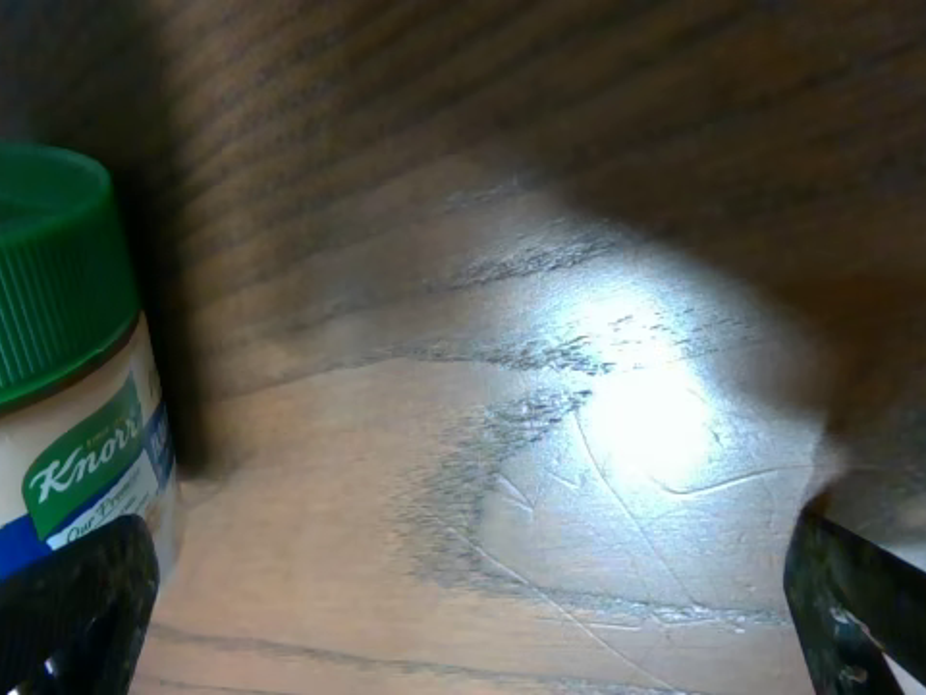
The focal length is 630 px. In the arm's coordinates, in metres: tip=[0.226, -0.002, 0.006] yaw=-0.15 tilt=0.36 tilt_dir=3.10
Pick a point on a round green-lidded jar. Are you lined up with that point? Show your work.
Round green-lidded jar: at (12, 450)
Where the gripper would land: (504, 488)
Error right in the picture ≈ -0.058 m
Error up in the picture ≈ 0.023 m
Picture right, in the arm's axes = (cos(yaw), sin(yaw)) = (cos(-0.15), sin(-0.15)) = (0.989, -0.149)
Picture up, in the arm's axes = (-sin(yaw), cos(yaw)) = (0.149, 0.989)
Move = error right · picture right + error up · picture up = -0.058 · (0.989, -0.149) + 0.023 · (0.149, 0.989) = (-0.054, 0.031) m
Target = tip + move = (0.226, -0.002) + (-0.054, 0.031) = (0.172, 0.029) m
Distance to move = √((-0.054)² + 0.031²) = 0.062 m
Lined up (within 0.02 m)? 0.062 ≥ 0.02, so no
